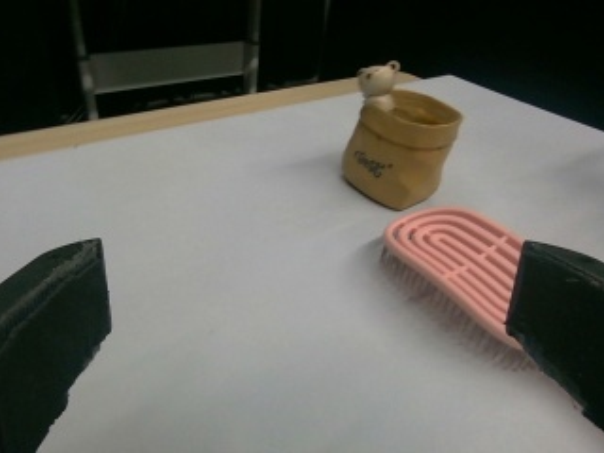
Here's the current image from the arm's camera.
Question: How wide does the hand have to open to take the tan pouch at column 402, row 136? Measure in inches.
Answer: Approx. 3.0 inches

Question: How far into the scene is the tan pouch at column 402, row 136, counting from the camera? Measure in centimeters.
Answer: Approx. 30.7 centimeters

